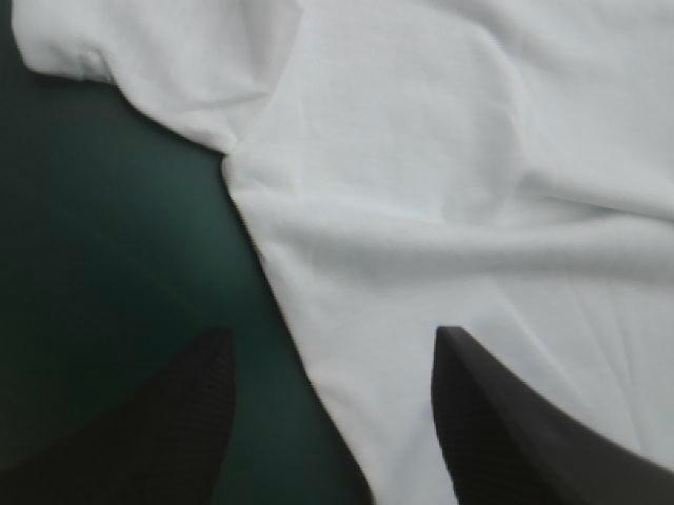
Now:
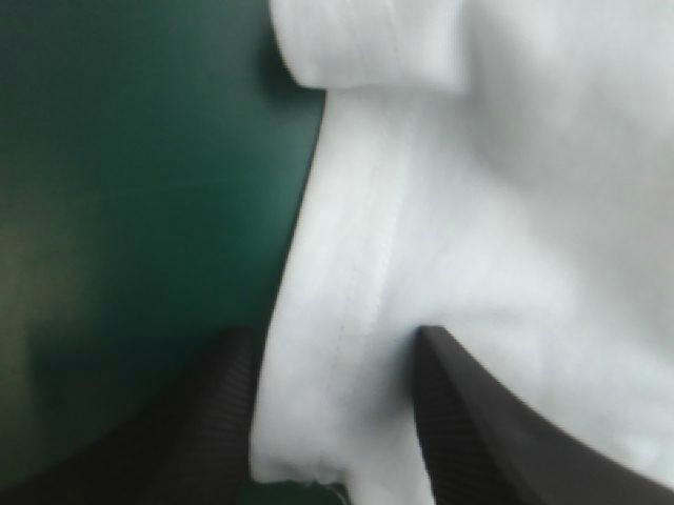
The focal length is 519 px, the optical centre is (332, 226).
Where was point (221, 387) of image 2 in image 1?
on the gripper
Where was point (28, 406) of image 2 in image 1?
out of view
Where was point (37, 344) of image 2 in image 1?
out of view
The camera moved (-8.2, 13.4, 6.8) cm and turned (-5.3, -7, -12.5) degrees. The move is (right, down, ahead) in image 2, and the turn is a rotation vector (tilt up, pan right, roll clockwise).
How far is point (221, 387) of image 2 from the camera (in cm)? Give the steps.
In image 1: it moves with the camera, so can't triangulate
Depth by eye ≈ 9.1 cm
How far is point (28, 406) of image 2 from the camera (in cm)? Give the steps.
In image 1: out of view, so can't triangulate
Depth by eye ≈ 11.1 cm
